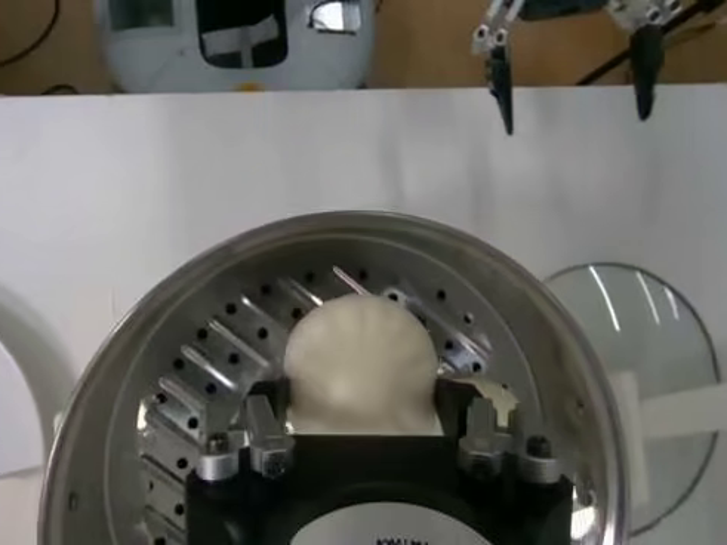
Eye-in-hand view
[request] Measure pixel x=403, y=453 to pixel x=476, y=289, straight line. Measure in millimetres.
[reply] 186 millimetres.
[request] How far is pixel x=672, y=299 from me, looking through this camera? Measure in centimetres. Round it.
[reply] 55 centimetres.
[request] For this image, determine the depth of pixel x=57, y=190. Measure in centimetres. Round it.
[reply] 41 centimetres.
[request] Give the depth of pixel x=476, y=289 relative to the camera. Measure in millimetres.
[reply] 321 millimetres.
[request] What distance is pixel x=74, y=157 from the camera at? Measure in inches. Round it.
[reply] 16 inches.
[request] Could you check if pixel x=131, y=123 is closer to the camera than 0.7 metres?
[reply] Yep.
